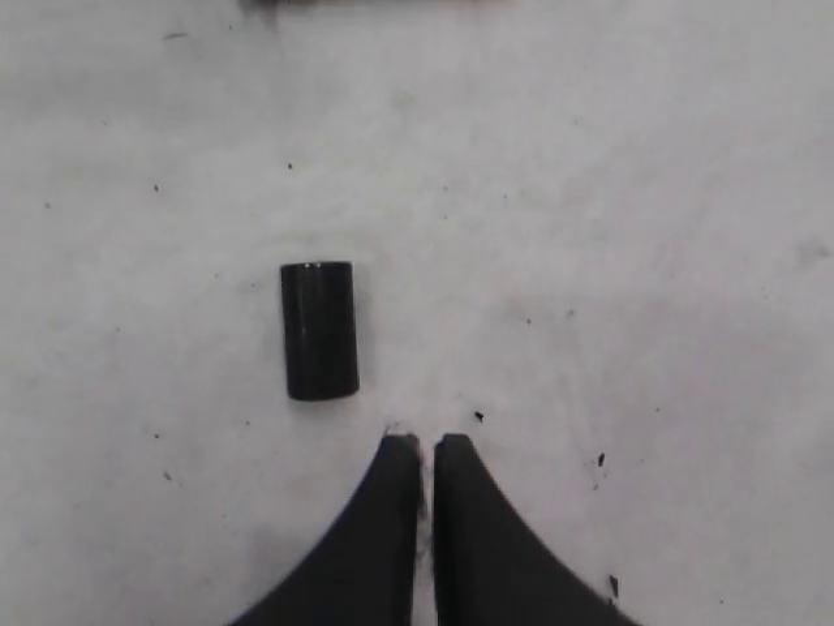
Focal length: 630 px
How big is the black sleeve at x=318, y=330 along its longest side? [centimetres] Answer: 3.5cm.
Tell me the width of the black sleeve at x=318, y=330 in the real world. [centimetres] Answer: 1.8cm.
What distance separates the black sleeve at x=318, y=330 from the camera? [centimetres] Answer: 15.7cm.
